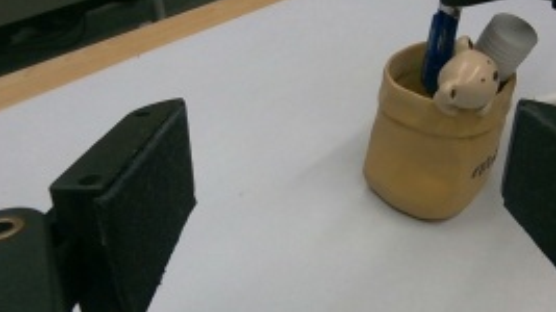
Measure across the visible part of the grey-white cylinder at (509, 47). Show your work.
Physical span: about 2.5 cm
Edges: (484, 27), (523, 58)
Span in pixels = sqrt((523 - 484)^2 + (58 - 27)^2) = 50 px
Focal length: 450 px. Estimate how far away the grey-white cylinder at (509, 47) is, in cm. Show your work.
Depth = focal length * physical span / span in pixels = 450 * 2.5 / 50 = 22.5 cm
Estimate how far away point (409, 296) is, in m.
0.228
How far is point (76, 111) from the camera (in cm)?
35.8
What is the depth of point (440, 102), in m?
0.214
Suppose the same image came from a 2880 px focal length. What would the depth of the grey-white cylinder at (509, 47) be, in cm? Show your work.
Depth = focal length * physical span / span in pixels = 2880 * 2.5 / 50 = 144.0 cm
